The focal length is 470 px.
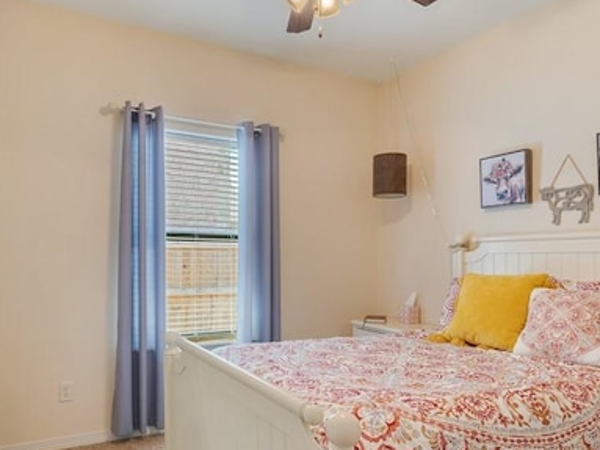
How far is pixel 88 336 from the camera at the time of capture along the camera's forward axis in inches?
112

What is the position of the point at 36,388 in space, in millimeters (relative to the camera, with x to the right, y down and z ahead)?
(-1591, 984, 2668)

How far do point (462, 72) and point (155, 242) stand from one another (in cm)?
243

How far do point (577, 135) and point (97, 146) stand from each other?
9.35 feet

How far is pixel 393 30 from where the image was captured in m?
3.26

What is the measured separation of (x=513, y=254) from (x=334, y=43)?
1.88m

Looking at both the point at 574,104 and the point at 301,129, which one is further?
the point at 301,129

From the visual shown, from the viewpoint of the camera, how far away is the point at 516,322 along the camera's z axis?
234 cm

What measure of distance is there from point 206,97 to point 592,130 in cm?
240

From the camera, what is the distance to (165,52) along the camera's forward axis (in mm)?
3241

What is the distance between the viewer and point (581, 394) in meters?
1.62

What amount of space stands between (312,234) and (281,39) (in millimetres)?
1447

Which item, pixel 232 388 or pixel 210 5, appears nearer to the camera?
pixel 232 388

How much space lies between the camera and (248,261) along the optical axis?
3398 mm

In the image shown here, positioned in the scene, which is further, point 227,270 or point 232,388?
point 227,270

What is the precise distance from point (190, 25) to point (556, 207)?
255 centimetres

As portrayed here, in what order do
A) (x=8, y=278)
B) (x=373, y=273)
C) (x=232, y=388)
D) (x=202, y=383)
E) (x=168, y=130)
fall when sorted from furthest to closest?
1. (x=373, y=273)
2. (x=168, y=130)
3. (x=8, y=278)
4. (x=202, y=383)
5. (x=232, y=388)

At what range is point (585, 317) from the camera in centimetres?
208

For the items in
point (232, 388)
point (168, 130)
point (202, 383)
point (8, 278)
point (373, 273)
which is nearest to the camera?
point (232, 388)

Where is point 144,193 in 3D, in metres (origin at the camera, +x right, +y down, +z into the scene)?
(-1.00, -0.19, 2.97)

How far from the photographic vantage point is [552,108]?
9.40 feet

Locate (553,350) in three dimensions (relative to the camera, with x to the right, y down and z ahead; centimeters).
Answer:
(112, 56, 208)

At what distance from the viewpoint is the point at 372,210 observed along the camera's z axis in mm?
4105
